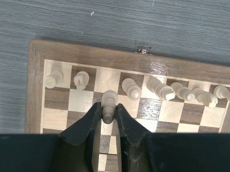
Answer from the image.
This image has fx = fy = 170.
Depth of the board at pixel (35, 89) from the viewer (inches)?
Estimated at 8.3 inches.
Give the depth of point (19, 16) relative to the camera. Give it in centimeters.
21.4 centimeters.
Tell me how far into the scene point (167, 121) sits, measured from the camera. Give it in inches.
9.3 inches, roughly.
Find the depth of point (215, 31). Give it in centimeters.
Approximately 23.8 centimeters.
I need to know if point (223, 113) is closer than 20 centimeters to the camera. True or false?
False
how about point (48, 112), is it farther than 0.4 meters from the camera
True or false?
False
